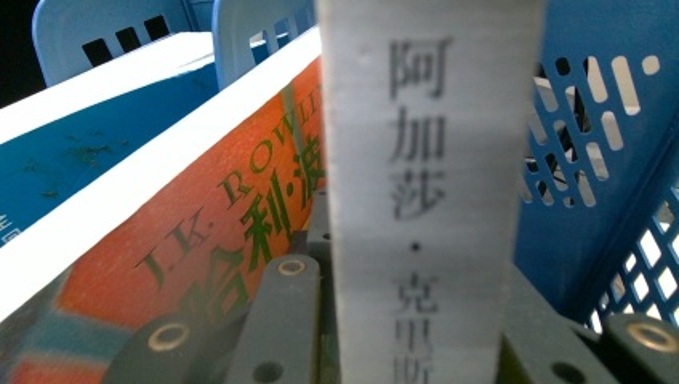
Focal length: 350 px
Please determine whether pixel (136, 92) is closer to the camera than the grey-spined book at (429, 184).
no
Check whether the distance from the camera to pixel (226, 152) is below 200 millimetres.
yes
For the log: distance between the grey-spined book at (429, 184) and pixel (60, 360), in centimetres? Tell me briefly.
The estimated distance from pixel (60, 360) to the grey-spined book at (429, 184) is 6.9 centimetres.
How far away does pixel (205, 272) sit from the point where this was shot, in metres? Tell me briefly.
In this image, the depth of pixel (205, 272) is roughly 0.091 metres.
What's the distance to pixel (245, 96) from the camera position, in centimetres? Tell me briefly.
In this image, the depth of pixel (245, 96) is roughly 10.7 centimetres.
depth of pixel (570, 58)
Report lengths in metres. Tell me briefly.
Looking through the camera, pixel (570, 58) is about 0.161 metres away.
